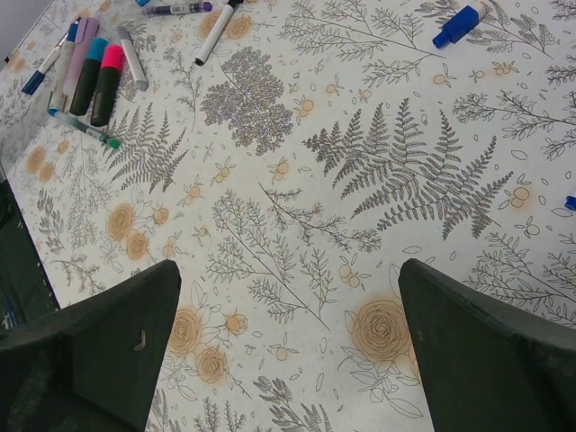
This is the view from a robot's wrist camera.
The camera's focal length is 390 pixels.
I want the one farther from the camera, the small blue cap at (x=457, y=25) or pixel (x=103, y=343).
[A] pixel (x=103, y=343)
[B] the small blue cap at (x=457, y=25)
B

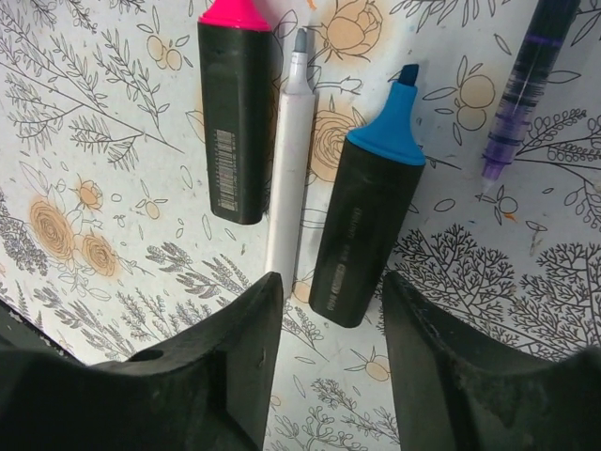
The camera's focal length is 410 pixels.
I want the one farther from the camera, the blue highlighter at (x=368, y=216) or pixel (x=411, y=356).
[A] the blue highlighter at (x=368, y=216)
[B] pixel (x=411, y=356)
A

